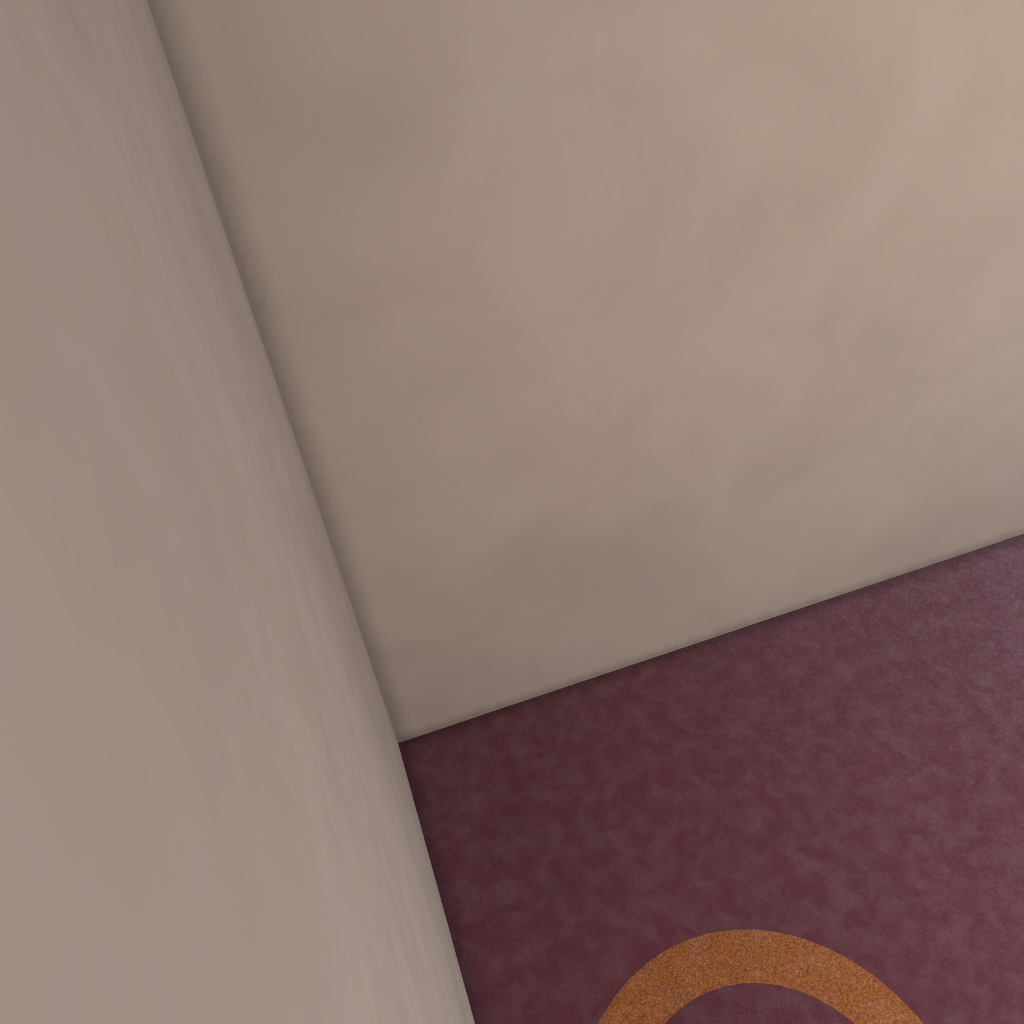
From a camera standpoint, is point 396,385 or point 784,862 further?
point 784,862

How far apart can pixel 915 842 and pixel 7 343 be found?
2112mm

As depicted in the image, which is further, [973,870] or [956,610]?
[956,610]

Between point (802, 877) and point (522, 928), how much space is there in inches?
23.57

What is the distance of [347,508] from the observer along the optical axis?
61.10 inches

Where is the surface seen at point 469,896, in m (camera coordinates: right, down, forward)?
(-0.091, 0.819, 1.890)

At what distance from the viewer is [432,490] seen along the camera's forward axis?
1589mm

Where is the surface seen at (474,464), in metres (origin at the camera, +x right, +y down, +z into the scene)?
(-0.067, -0.085, 1.578)

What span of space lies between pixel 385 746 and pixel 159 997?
1.269 meters

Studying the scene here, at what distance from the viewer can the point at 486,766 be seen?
208.9 cm

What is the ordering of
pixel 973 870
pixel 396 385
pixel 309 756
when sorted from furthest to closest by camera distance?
pixel 973 870 > pixel 396 385 > pixel 309 756

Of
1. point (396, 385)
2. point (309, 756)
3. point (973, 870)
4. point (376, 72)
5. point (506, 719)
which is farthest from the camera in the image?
point (506, 719)

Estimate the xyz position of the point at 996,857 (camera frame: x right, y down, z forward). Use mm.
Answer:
(1021, 728, 1870)

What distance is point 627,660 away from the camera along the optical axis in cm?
222.7

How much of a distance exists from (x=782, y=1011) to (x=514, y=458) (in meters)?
1.178

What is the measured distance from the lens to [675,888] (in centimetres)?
187.2

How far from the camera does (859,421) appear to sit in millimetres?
1854

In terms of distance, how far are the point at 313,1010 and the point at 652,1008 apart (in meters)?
1.686

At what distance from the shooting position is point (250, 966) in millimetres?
221

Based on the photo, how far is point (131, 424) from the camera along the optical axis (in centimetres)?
26.7

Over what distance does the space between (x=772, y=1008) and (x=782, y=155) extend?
1540 mm

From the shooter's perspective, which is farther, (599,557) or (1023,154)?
(599,557)

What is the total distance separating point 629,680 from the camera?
87.36 inches
